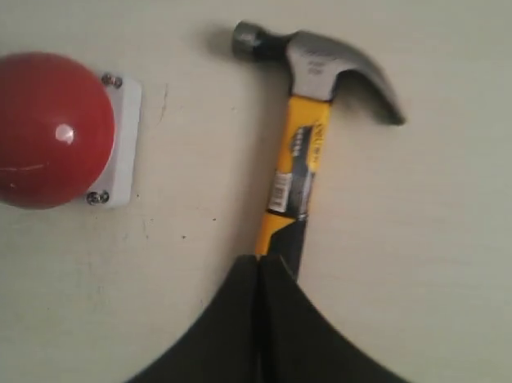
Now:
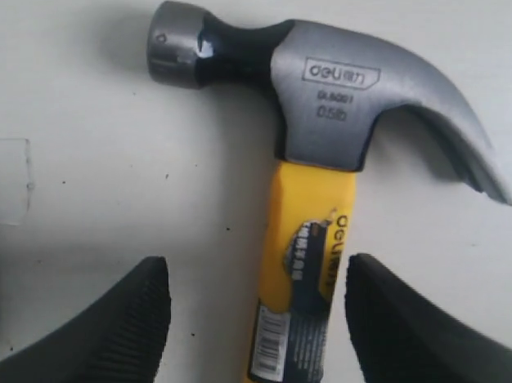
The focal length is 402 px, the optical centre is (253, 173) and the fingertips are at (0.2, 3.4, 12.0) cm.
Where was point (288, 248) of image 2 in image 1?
[292, 139]
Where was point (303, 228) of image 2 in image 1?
[299, 128]
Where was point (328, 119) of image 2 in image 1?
[313, 75]
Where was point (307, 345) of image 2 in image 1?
[299, 193]
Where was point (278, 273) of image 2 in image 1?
[286, 153]
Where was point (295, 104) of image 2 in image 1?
[297, 67]
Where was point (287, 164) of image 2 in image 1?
[293, 97]
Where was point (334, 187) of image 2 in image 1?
[316, 109]
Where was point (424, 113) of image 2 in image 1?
[359, 76]
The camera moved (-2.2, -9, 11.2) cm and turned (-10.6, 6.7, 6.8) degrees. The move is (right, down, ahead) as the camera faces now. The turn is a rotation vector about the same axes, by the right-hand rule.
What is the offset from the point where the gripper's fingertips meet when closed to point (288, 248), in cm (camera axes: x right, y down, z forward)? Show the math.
In image 1: (292, 139)
Lens distortion: small
Corrected for the turn = (292, 139) rotated by (10.6, -6.7, -6.8) degrees = (236, 61)
Shift in y = 61 - 248 = -187 px
Pixels from centre = 61 - 173 = -112 px
Depth = (focal length * move down - pixels from centre * move ahead) / shift = (402 * (-9) - (-112) * 11.2) / (-187) = (-3618 - (-1254.4)) / (-187) = -2363.6 / (-187) = 12.6 cm
Right of the camera = (x - centre x) * depth / focal length = (288 - 253) * 12.6 / 402 = 1.1 cm
Down from the camera = (y - centre y) * depth / focal length = (248 - 173) * 12.6 / 402 = 2.4 cm
Offset = (right, down, depth) - fingertips = (1.1, 2.4, 12.6) - (0.2, 3.4, 12.0) = (0.9, -1.0, 0.6) cm
Would the fingertips close on that exact spot? maybe
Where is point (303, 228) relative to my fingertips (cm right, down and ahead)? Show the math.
In image 1: (299, 128)
Lens distortion: small
Corrected for the turn = (299, 128) rotated by (10.6, -6.7, -6.8) degrees = (242, 48)
Shift in y = 48 - 228 = -180 px
Pixels from centre = 48 - 173 = -125 px
Depth = (focal length * move down - pixels from centre * move ahead) / shift = (402 * (-9) - (-125) * 11.2) / (-180) = (-3618 - (-1400)) / (-180) = -2218 / (-180) = 12.3 cm
Right of the camera = (x - centre x) * depth / focal length = (303 - 253) * 12.3 / 402 = 1.5 cm
Down from the camera = (y - centre y) * depth / focal length = (228 - 173) * 12.3 / 402 = 1.7 cm
Offset = (right, down, depth) - fingertips = (1.5, 1.7, 12.3) - (0.2, 3.4, 12.0) = (1.3, -1.7, 0.3) cm
Would the fingertips close on that exact spot? maybe
